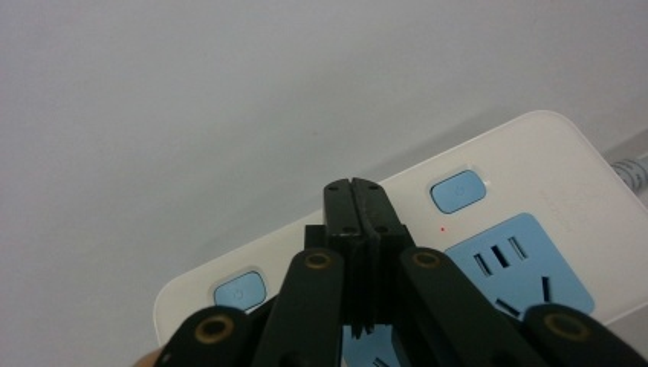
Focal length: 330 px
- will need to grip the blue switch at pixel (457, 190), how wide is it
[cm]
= 1.2
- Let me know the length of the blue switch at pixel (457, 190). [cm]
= 1.9
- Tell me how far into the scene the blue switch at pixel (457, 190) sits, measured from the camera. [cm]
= 11.7
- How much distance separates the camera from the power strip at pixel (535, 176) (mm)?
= 116
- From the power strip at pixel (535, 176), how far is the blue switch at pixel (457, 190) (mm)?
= 27
